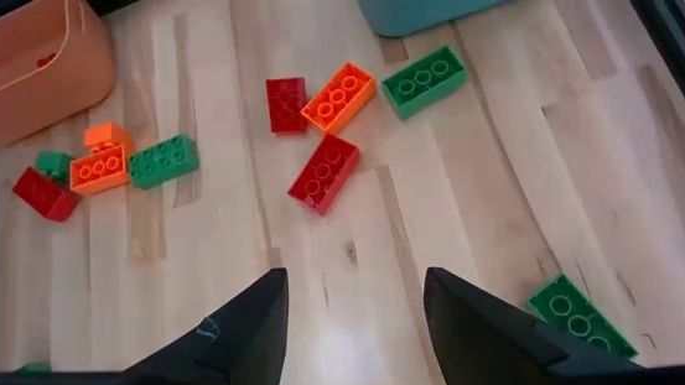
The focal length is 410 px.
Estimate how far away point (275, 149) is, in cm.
38.2
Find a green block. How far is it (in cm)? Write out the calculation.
Location: (432, 78)
Edge pixels: (390, 101), (460, 62)
Apparent size = sqrt((460 - 390)^2 + (101 - 62)^2) = 80 px
True size ≈ 6.6 cm
Depth = focal length * true size / apparent size = 410 * 6.6 / 80 = 33.8 cm
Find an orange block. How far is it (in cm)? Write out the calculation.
Location: (344, 94)
Edge pixels: (316, 125), (366, 72)
Apparent size = sqrt((366 - 316)^2 + (125 - 72)^2) = 73 px
True size ≈ 6.4 cm
Depth = focal length * true size / apparent size = 410 * 6.4 / 73 = 35.9 cm
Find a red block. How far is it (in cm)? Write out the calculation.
Location: (333, 161)
Edge pixels: (305, 205), (346, 142)
Apparent size = sqrt((346 - 305)^2 + (205 - 142)^2) = 75 px
True size ≈ 6.4 cm
Depth = focal length * true size / apparent size = 410 * 6.4 / 75 = 35.0 cm
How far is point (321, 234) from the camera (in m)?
0.35
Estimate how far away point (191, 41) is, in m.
0.45
